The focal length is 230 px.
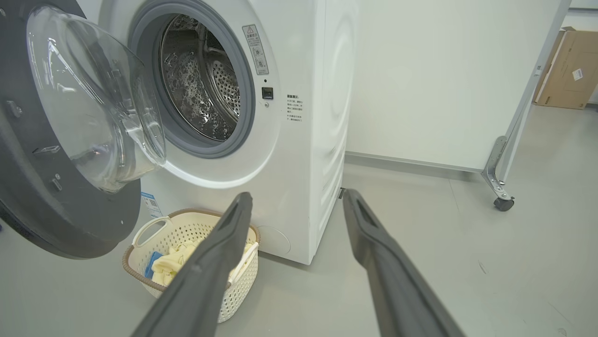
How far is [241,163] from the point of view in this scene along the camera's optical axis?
531mm

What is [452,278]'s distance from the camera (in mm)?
592

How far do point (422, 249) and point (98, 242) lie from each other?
0.75m

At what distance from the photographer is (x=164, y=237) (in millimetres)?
597

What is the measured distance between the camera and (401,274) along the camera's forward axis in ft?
0.23

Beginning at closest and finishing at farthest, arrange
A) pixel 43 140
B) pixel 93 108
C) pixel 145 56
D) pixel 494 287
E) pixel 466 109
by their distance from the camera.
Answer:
pixel 43 140, pixel 93 108, pixel 145 56, pixel 494 287, pixel 466 109

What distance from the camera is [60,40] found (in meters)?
0.27

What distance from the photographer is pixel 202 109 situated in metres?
0.59

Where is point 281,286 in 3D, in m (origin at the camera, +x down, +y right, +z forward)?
(0.300, -0.042, 0.578)

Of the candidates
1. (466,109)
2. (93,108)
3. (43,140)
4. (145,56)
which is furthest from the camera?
(466,109)

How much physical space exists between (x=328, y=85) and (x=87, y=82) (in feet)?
1.22

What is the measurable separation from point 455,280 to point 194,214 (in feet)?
2.33

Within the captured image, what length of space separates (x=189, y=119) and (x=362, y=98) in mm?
689

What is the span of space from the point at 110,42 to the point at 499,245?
3.494 feet

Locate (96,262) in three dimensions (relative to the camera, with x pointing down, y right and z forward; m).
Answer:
(0.272, -0.574, 0.637)

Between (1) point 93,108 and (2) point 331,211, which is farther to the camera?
(2) point 331,211

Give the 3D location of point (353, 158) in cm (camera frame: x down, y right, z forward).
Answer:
(-4.0, 28.5, 120.2)

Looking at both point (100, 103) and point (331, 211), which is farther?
point (331, 211)

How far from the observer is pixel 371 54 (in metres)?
0.88

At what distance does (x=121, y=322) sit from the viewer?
50.0 cm

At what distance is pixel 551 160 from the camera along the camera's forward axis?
1.17 m

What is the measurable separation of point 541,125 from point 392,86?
5.379 ft

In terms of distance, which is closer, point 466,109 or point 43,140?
point 43,140
